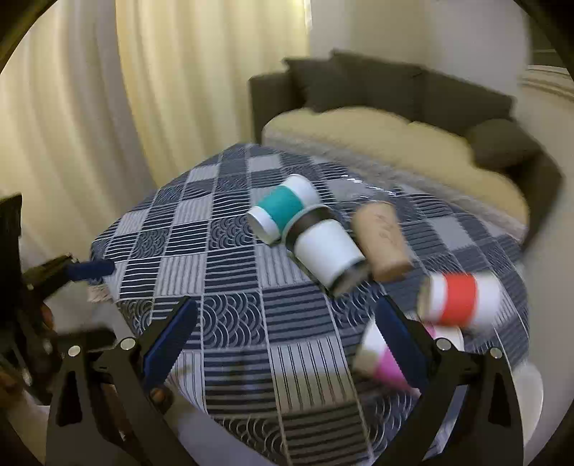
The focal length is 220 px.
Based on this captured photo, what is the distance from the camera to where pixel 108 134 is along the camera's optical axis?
531 millimetres

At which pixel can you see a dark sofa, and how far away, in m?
(395, 107), 0.880 m

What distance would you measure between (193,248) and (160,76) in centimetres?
81.5

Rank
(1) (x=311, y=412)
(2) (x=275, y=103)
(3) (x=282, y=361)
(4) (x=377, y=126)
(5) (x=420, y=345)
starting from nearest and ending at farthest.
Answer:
(5) (x=420, y=345)
(1) (x=311, y=412)
(3) (x=282, y=361)
(4) (x=377, y=126)
(2) (x=275, y=103)

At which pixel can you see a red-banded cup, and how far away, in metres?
(461,301), 0.166 metres

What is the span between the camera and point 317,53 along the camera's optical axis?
106.7 cm

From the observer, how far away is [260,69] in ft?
3.17

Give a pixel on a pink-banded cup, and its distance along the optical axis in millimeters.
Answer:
(384, 365), 145 millimeters

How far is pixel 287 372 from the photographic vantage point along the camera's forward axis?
190 millimetres

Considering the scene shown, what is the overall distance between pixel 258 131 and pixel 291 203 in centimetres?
79.2

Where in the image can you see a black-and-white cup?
(327, 251)

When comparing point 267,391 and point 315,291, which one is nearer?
point 267,391

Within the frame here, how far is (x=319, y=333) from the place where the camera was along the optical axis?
220mm

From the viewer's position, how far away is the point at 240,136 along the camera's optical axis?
1111 mm

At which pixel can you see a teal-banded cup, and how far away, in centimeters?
(280, 211), 28.7 centimeters

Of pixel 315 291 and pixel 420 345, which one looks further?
pixel 315 291

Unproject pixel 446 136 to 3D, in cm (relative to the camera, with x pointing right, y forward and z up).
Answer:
(72.4, 70.4, 45.5)

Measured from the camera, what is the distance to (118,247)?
328 mm

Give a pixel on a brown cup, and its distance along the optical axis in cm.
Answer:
(382,236), 23.7 cm

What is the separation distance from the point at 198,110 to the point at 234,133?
270mm

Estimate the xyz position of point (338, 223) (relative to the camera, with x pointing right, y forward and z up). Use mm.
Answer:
(63, 250, 17)

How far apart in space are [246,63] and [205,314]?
1212 mm

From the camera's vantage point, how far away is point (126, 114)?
529 mm
